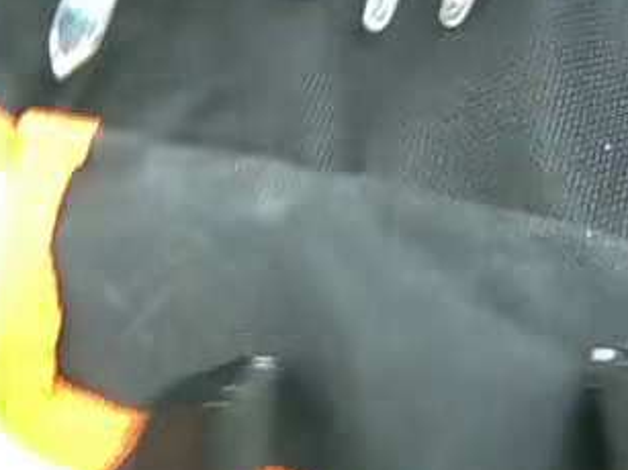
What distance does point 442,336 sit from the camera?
102 mm

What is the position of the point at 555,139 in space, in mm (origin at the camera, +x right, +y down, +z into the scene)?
(32, -13, 108)

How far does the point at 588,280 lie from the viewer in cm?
10.0

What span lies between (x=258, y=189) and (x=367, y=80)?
2.2 cm

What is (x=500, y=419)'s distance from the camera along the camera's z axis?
0.354 ft

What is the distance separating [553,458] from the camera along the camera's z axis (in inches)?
4.14

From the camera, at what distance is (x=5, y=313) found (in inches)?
4.42

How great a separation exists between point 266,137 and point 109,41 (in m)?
0.028

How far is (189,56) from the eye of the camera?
12.2 centimetres

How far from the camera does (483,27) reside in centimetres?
11.6

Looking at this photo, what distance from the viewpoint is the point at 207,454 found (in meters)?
0.086

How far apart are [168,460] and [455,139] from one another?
5.7 centimetres

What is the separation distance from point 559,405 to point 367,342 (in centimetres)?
2.8

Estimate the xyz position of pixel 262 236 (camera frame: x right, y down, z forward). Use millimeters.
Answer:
(-7, 0, 110)

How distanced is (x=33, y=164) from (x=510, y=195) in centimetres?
6.7

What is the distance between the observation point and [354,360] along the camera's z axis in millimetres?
110

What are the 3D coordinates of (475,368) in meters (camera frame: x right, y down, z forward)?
(0.021, 0.018, 0.104)

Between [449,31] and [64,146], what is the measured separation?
0.057 m
